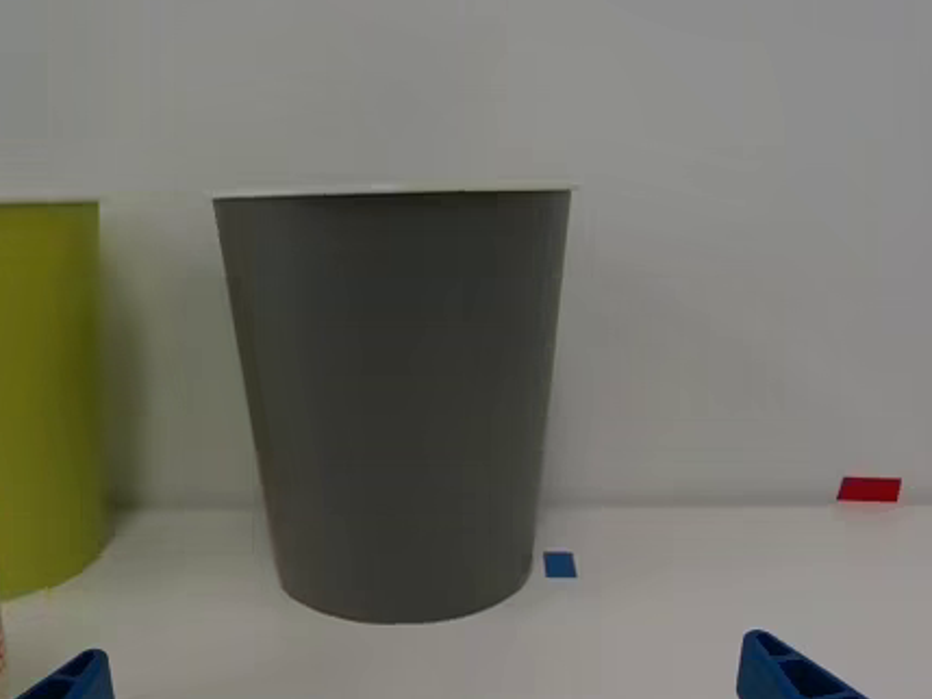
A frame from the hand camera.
Looking through the camera, the light green bin @ x=3, y=374 is about 464 millimetres away.
Going straight from the gray bin @ x=392, y=394 to the light green bin @ x=3, y=374 covers 220 millimetres.
Relative to the camera, the gray bin @ x=392, y=394 sits at a depth of 419 millimetres.
The gray bin @ x=392, y=394 is roughly 166 millimetres across.
